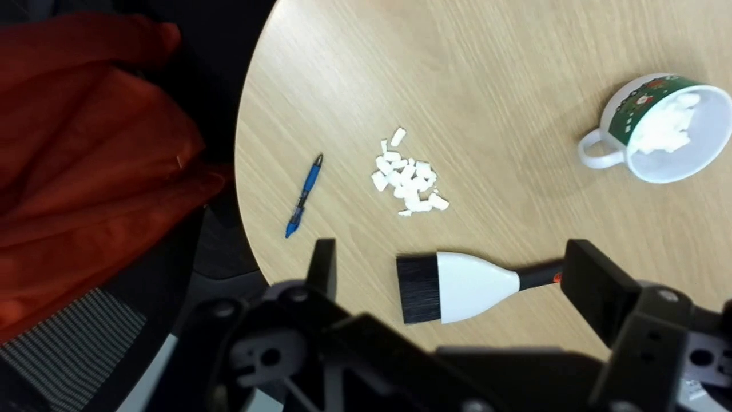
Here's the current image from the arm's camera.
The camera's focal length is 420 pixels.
Operator: Which one is more distant from the lens: pixel (540, 332) or the brush near (474, 286)?
Robot: Pixel (540, 332)
Operator: What distance is pixel (526, 116) from the camera at?
Robot: 0.54 meters
Operator: Estimate how far from the lens pixel (569, 249) is.
Robot: 0.16 meters
Operator: Say the depth of pixel (610, 289).
Robot: 0.13 meters
Operator: Distance of pixel (610, 289) relative to the brush near (474, 286)?
Robot: 0.54 meters
Operator: distance pixel (569, 249) and pixel (8, 274)
Robot: 0.50 meters
